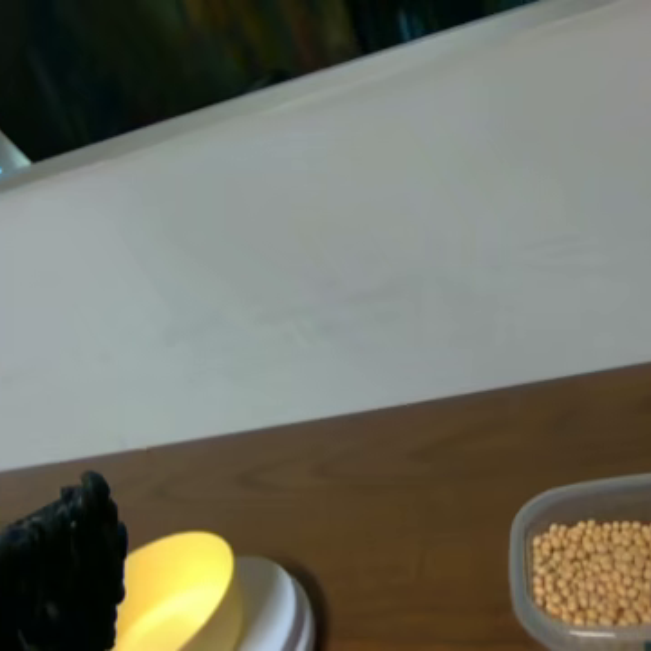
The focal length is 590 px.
From the hand camera's perspective, the pale-yellow bowl at <179, 612> is offset from the gripper centerline by 11.6 inches down.
Relative to my fingers, the pale-yellow bowl at <179, 612> is on my left.
